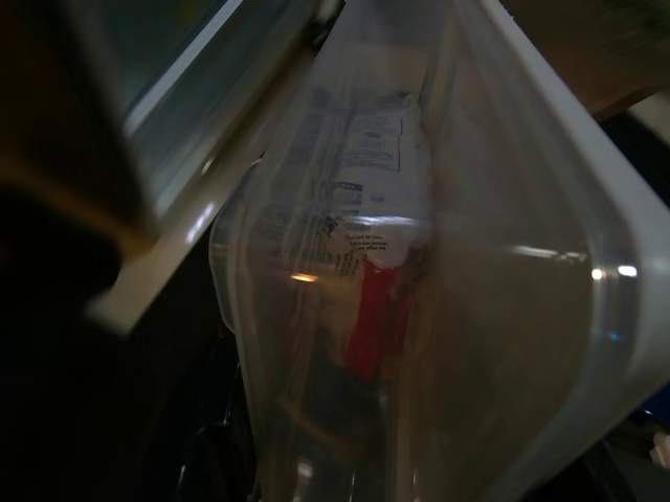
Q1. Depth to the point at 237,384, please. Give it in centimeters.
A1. ~7.0 centimeters

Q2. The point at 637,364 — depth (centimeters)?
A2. ~9.0 centimeters

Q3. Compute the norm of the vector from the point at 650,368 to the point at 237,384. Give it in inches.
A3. ~3.4 inches

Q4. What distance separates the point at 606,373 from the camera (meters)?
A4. ~0.092 meters

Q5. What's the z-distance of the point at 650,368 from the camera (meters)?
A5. ~0.091 meters

